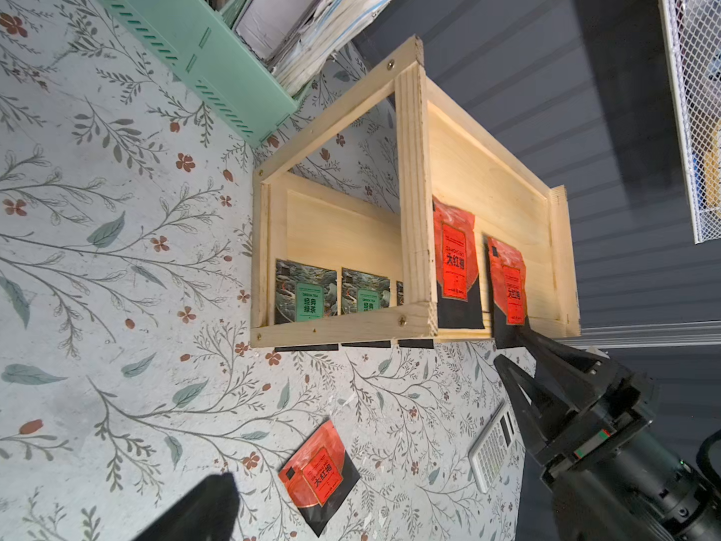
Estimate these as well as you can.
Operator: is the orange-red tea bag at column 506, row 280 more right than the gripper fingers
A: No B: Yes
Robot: B
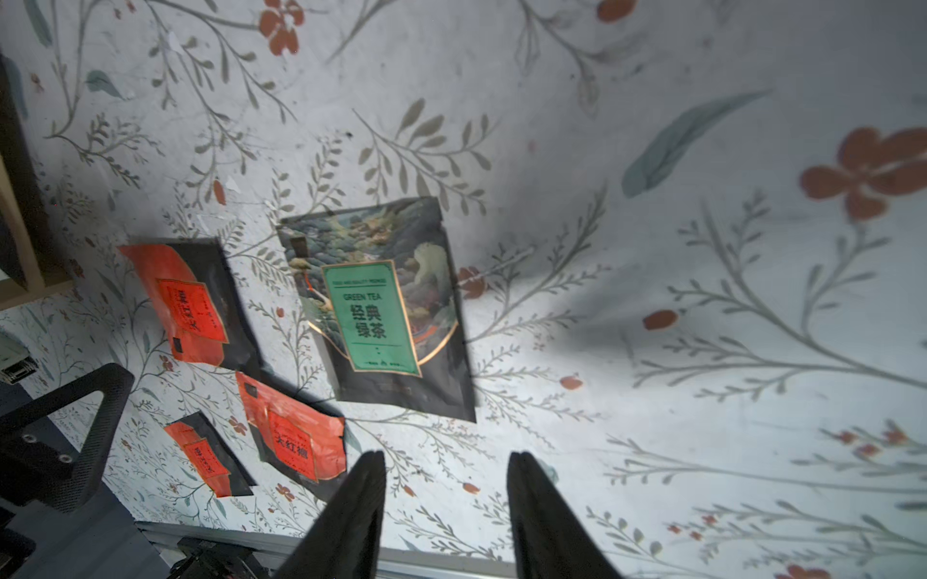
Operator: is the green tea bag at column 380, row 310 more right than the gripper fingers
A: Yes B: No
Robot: B
